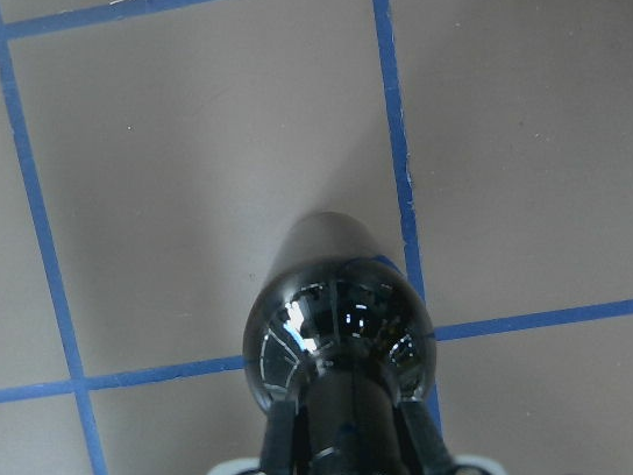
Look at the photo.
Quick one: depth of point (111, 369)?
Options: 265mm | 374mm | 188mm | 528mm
374mm
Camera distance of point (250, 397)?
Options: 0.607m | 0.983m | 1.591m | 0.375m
0.375m
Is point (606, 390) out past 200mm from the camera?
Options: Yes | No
Yes
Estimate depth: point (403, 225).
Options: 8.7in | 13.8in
13.8in
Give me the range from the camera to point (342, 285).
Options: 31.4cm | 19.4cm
19.4cm
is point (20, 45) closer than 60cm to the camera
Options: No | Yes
Yes
